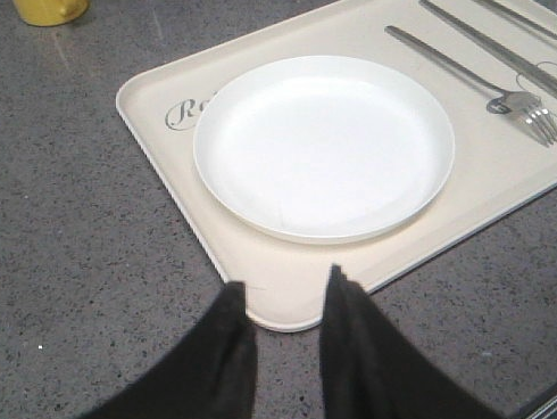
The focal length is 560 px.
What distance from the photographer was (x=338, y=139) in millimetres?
409

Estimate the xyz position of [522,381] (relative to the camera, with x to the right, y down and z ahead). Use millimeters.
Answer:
(127, 89, 292)

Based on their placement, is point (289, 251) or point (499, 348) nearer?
point (499, 348)

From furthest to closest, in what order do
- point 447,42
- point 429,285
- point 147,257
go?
point 447,42 > point 147,257 > point 429,285

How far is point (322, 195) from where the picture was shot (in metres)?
0.377

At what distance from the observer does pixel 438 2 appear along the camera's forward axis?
518 mm

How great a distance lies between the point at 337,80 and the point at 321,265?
0.579ft

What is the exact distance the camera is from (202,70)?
0.472 meters

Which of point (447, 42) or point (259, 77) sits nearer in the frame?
point (259, 77)

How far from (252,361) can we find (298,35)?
1.412 feet

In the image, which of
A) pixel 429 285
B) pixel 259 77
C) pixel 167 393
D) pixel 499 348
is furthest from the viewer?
pixel 259 77

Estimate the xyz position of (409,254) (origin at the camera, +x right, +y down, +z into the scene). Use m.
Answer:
(0.081, 0.028, 0.343)

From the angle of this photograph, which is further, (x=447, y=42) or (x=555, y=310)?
(x=447, y=42)

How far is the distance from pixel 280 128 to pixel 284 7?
0.172m

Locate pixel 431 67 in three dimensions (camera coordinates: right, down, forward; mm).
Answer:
(127, -118, 459)

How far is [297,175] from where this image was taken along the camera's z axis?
1.276 ft

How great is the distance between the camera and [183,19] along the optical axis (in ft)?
1.723

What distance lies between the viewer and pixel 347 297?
0.105 metres

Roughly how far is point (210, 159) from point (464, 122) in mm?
191

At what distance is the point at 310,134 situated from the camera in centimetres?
41.4

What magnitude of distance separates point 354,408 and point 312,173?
30.7 centimetres

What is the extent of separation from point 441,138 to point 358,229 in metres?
0.099

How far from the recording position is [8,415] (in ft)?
0.979
